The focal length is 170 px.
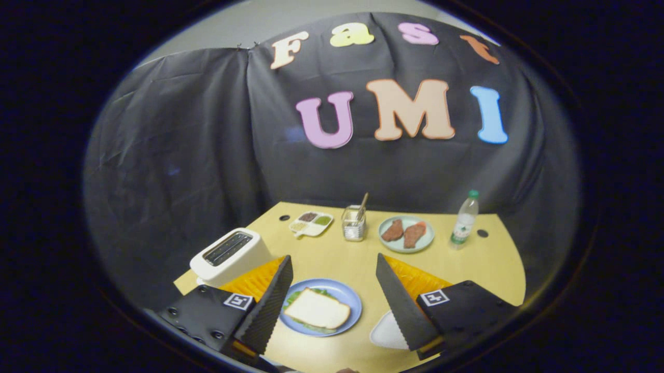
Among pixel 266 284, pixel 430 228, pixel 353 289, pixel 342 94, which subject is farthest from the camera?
pixel 342 94

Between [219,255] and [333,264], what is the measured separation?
345 mm

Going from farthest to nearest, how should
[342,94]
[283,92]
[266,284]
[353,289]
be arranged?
[283,92], [342,94], [353,289], [266,284]

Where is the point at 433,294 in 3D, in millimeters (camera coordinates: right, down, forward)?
(53, 64, 66)

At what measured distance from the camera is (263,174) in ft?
3.384

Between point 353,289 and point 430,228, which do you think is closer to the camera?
point 353,289

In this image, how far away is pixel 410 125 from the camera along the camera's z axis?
0.634 m

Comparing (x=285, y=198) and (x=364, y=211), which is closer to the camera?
(x=364, y=211)

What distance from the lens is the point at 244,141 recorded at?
0.902 meters

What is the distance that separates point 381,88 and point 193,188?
3.455ft

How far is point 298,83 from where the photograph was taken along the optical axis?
2.355 ft

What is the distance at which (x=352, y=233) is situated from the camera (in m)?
0.591

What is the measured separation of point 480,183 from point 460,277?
53.7 cm

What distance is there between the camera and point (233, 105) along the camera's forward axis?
30.56 inches

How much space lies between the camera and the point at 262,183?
106.3 centimetres

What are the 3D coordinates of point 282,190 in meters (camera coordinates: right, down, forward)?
(-0.340, -0.015, 1.034)

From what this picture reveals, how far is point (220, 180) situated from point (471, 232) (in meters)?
1.243

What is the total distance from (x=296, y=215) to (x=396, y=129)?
66.1cm

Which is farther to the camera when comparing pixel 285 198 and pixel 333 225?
pixel 285 198

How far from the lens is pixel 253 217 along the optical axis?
3.277ft

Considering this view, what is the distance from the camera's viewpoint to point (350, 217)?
0.613 m

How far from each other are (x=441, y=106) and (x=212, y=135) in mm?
1148

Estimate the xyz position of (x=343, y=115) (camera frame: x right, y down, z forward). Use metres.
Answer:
(0.031, -0.422, 0.728)
